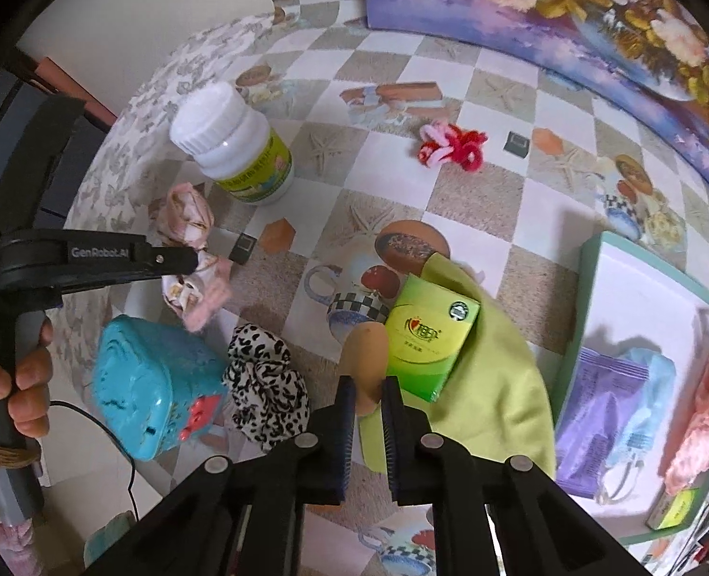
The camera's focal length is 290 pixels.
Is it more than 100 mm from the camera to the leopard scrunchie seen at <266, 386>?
Yes.
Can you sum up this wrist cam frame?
A black gripper is over a table with a patterned checked cloth, holding a tan oval item among a green box, a green cloth, scrunchies, a bottle and a tray of small items.
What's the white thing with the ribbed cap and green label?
It's a white plastic bottle.
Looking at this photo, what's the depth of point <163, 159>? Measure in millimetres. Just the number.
283
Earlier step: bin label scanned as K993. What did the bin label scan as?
The bin label scanned as K993.
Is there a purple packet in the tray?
Yes, a purple packet is lying in the tray.
